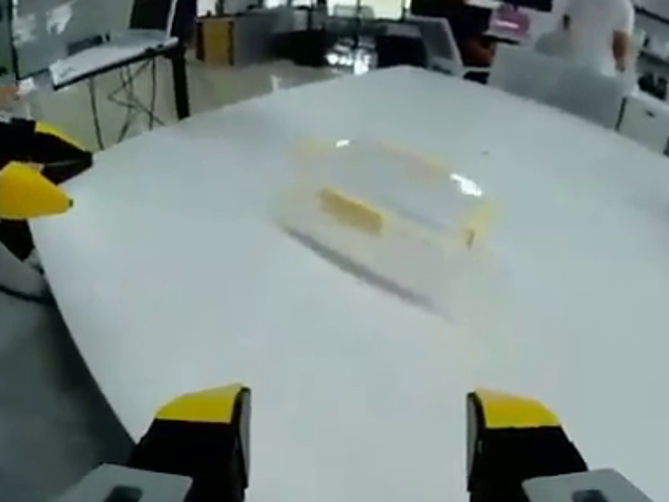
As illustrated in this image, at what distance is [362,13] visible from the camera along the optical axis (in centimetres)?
510.5

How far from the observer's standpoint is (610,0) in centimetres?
145.4

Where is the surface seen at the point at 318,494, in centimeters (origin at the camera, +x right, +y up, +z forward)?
(-1.0, -13.9, 17.7)

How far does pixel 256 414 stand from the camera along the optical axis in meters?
0.217

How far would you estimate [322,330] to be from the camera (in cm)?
27.3

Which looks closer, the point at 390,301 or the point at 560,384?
the point at 560,384

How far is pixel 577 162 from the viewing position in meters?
0.569

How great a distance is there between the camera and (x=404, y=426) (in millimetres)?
212

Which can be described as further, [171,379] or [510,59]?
[510,59]

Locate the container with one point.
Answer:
(391, 212)

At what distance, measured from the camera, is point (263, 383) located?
0.772 ft

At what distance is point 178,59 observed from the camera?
77.9 cm

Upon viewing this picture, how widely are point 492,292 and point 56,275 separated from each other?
42.5 cm

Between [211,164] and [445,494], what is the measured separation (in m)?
0.470

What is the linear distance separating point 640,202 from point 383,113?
1.685 ft

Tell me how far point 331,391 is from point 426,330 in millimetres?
90

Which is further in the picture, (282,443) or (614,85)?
(614,85)

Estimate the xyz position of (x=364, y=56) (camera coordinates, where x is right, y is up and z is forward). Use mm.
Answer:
(393, 2707, 4617)
